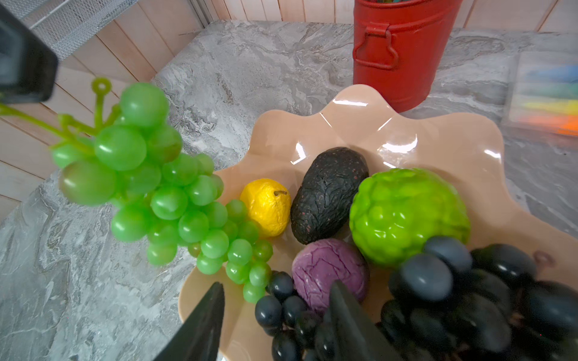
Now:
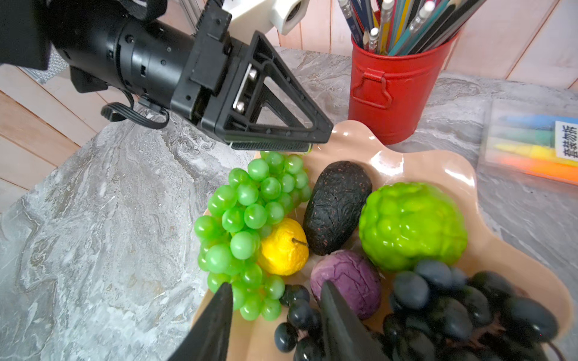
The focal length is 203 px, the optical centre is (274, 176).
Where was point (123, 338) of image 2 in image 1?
[129, 313]
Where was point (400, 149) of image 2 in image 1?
[409, 116]
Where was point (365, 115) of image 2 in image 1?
[369, 80]
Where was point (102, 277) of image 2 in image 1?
[110, 257]
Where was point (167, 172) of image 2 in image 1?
hidden
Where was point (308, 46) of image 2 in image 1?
[311, 18]
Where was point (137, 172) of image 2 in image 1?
hidden
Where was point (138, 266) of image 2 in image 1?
[143, 245]
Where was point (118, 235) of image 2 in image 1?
hidden
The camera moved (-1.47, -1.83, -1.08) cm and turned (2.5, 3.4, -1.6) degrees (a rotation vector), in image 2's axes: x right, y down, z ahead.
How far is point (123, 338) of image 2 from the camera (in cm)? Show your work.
Same point in image 1: (129, 313)
Lens distortion: small, but non-square pixels can throw off triangulation
Estimated depth ~ 22.7 cm
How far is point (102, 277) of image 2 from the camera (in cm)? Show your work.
Same point in image 1: (110, 257)
Lens distortion: small, but non-square pixels can throw off triangulation
Estimated depth ~ 27.6 cm
